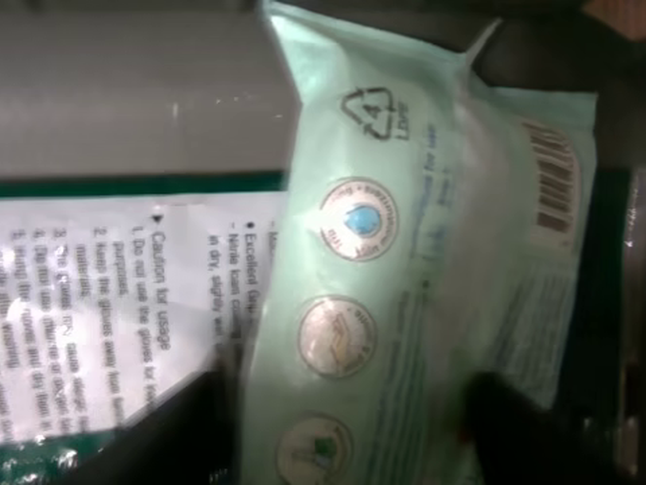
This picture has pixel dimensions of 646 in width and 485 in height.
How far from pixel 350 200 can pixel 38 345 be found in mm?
69

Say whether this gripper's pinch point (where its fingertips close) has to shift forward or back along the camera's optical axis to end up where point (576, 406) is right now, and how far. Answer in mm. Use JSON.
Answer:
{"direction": "forward", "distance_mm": 23}

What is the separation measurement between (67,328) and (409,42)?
0.090 meters

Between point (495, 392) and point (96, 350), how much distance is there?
3.14 inches

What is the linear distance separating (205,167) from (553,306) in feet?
0.254

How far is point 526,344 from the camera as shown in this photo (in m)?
0.087

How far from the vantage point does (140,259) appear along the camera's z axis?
90mm

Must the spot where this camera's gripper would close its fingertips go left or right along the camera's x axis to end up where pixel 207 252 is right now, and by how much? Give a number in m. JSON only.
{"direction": "left", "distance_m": 0.027}

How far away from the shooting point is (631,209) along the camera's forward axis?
115 mm

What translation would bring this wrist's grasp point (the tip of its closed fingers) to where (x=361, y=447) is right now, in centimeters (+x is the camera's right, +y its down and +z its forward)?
(0.4, 0.3, -1.7)

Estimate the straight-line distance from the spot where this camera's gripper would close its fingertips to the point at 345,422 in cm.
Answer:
1.8

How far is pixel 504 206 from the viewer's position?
80mm

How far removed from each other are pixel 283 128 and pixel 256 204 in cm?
1.7

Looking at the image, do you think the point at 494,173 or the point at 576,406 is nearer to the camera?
the point at 494,173

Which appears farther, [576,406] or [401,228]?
[576,406]

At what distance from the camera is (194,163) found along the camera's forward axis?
0.300 feet

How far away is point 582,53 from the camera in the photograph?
100 millimetres

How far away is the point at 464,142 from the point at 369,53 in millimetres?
26

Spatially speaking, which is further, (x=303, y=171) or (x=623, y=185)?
(x=623, y=185)

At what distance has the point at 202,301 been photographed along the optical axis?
93mm

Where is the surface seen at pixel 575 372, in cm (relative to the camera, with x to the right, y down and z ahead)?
(7.0, 3.6, 11.7)

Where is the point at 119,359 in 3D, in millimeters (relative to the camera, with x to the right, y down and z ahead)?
(-42, 24, 91)

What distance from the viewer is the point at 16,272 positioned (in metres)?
0.087

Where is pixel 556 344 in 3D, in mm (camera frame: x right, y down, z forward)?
(50, 22, 91)

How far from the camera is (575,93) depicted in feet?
0.339
